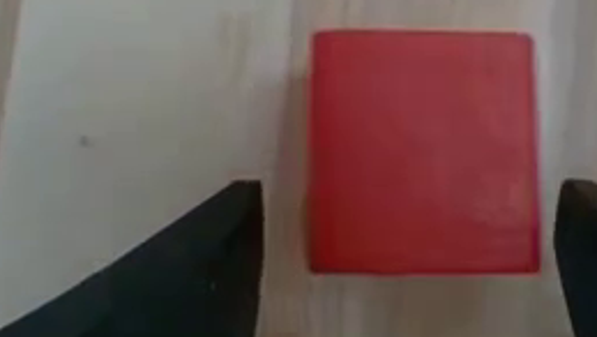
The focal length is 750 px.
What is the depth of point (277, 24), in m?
0.124
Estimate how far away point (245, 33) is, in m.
0.124
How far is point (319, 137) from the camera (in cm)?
9.4
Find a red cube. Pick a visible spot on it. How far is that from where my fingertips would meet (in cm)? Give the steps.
Where the fingertips would meet: pixel (418, 218), depth ~ 10.9 cm
Red cube: pixel (425, 151), depth ~ 9.4 cm
Forward = object depth - fingertip depth = 9.4 - 10.9 = -1.5 cm
Right of the fingertips ~ -0.1 cm
Down from the fingertips ~ -1.1 cm
Distance = sqrt(forward**2 + right**2 + down**2) = sqrt((-1.5)**2 + (-0.1)**2 + (-1.1)**2) = 1.9 cm
